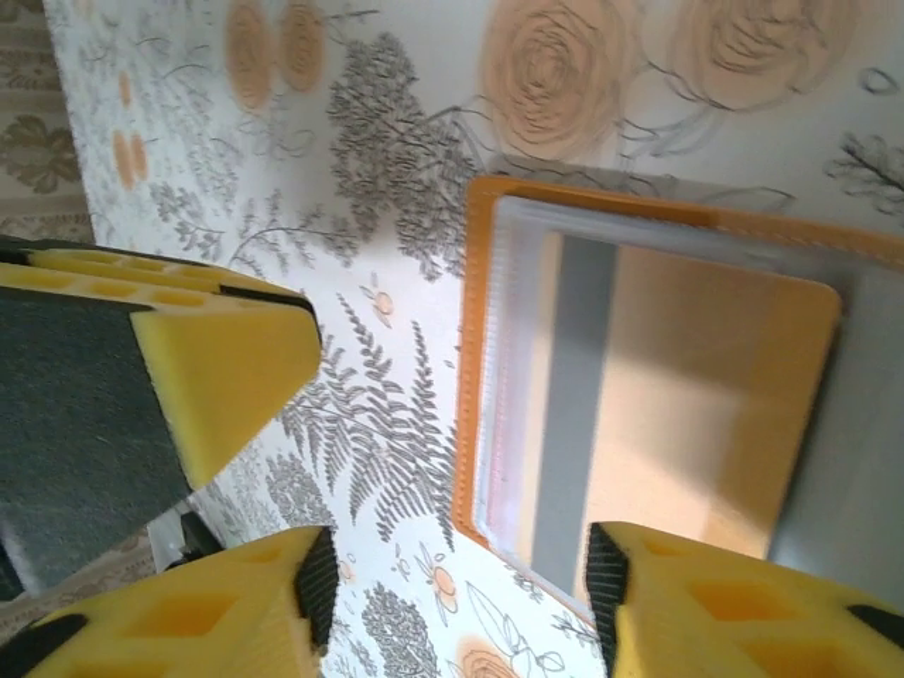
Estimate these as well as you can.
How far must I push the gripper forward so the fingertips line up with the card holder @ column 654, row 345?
2.3cm
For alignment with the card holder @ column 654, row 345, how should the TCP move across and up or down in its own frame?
right 3.6cm and up 2.7cm
